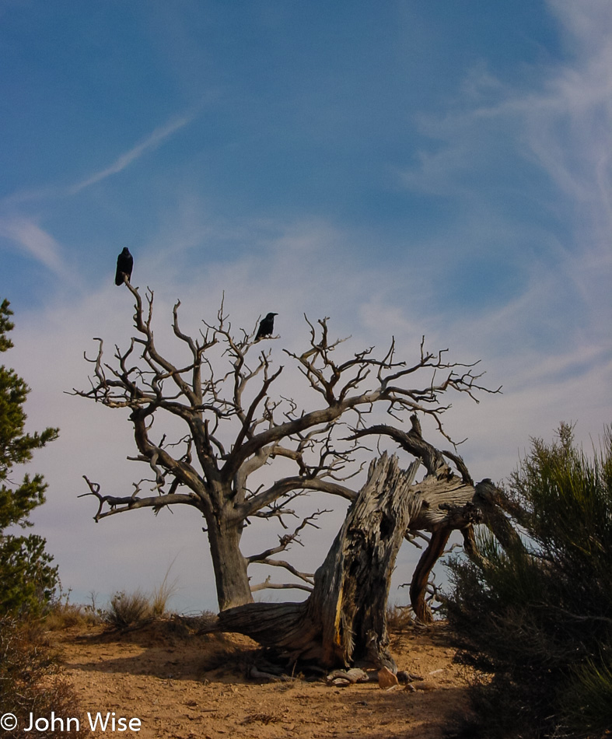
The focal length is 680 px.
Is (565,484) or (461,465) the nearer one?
(565,484)

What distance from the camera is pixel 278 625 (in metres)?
8.67

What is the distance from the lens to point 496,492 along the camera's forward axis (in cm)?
941

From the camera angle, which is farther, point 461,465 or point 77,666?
point 461,465

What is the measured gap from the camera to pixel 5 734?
4965 mm

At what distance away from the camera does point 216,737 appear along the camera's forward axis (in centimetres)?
633

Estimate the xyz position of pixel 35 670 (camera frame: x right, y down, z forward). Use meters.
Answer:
(-2.35, 2.61, 5.91)

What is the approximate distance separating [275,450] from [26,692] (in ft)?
26.9

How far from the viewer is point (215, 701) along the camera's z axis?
753 centimetres

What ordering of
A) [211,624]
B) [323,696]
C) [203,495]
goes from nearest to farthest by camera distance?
[323,696] < [211,624] < [203,495]

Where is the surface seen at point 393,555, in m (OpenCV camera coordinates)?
(1.13, 2.41, 8.87)

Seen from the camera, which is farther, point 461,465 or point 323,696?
point 461,465

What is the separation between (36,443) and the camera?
41.4 ft

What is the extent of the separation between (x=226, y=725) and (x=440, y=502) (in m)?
4.65

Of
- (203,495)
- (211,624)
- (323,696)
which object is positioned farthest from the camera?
(203,495)

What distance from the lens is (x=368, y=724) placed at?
6551mm

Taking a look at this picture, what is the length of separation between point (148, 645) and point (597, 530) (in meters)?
7.18

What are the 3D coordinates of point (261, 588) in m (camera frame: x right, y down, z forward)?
(-0.86, 4.24, 13.21)

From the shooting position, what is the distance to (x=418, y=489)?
32.6 feet

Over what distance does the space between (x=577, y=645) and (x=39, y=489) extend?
9.80m

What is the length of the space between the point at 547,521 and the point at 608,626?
3.48ft

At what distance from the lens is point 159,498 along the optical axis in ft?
39.3

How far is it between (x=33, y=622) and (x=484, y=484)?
7.06 meters
